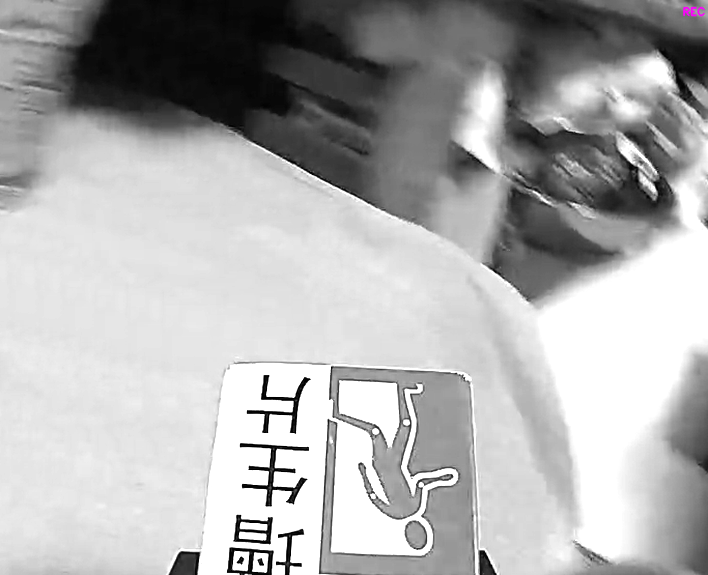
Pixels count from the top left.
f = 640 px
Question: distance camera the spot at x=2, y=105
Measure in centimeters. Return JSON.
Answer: {"value_cm": 43.6}

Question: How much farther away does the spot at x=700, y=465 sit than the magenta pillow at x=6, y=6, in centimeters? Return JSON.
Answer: {"value_cm": 54.0}

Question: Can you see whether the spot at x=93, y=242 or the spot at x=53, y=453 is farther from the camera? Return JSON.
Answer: {"value": "spot at x=93, y=242"}

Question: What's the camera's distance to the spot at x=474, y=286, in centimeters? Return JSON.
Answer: {"value_cm": 42.7}

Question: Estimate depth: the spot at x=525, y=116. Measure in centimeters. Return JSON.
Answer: {"value_cm": 116.0}

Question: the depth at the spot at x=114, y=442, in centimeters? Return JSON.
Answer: {"value_cm": 29.0}

